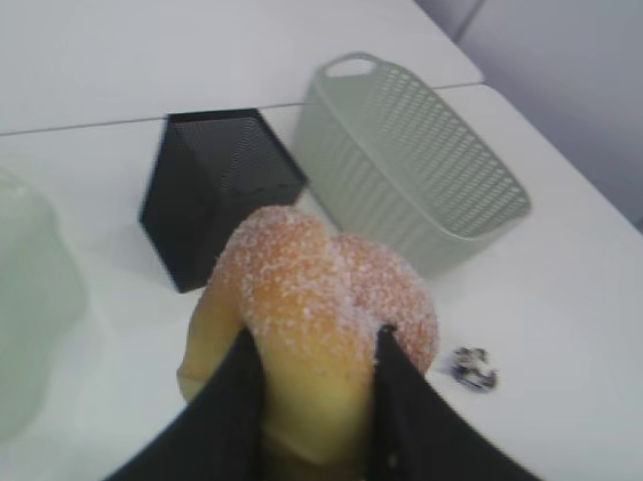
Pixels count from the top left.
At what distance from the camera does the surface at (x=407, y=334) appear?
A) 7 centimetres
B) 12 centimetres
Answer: B
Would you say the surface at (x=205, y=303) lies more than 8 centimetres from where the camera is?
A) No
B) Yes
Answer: B
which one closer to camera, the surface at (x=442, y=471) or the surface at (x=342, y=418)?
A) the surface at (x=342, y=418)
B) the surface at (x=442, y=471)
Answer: B
